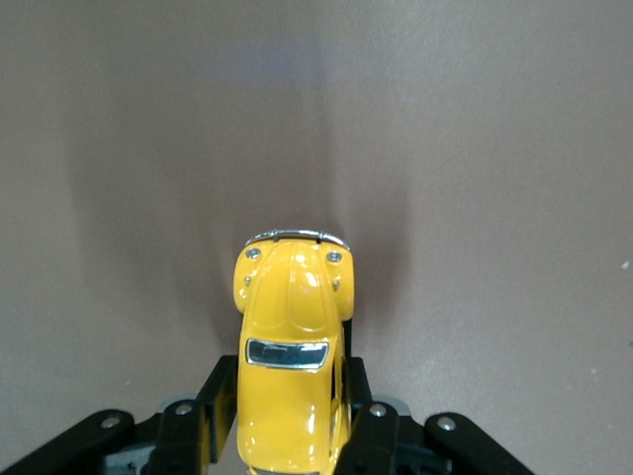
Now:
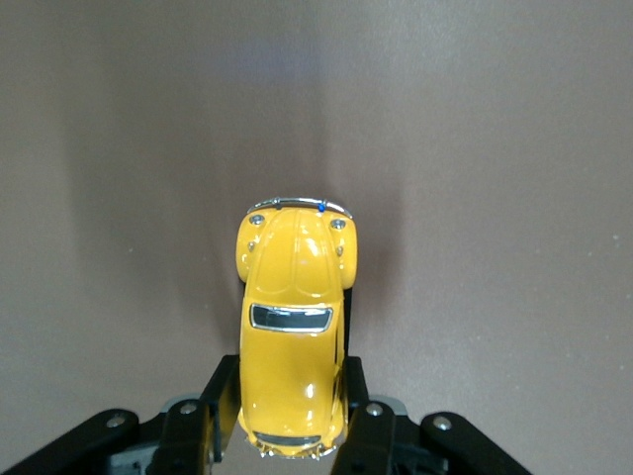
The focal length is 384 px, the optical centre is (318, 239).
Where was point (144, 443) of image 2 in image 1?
on the gripper
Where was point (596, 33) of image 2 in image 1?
[564, 184]
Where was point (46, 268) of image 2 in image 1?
[51, 398]
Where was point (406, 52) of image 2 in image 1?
[381, 204]
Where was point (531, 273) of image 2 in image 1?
[511, 403]
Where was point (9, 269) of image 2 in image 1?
[16, 399]
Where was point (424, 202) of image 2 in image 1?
[404, 339]
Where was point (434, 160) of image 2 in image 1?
[413, 302]
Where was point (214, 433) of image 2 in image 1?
on the gripper
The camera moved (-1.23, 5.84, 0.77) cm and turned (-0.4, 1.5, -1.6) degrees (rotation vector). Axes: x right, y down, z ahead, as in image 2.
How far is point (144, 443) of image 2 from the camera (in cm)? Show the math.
In image 1: it moves with the camera, so can't triangulate
Estimated depth: about 10.7 cm
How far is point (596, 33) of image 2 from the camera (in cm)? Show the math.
In image 1: (564, 184)
Lens distortion: small
Without the rotation = (564, 184) rotated by (0.4, -1.5, 1.6) degrees = (552, 189)
Parallax in y = 189 - 33 = 156 px
Pixels from centre = 189 - 239 = -50 px
Depth = (focal length * move down - pixels from centre * move ahead) / parallax = (384 * 5.84 - (-50) * 0.77) / 156 = (2242.56 - (-38.5)) / 156 = 2281.06 / 156 = 14.6 cm
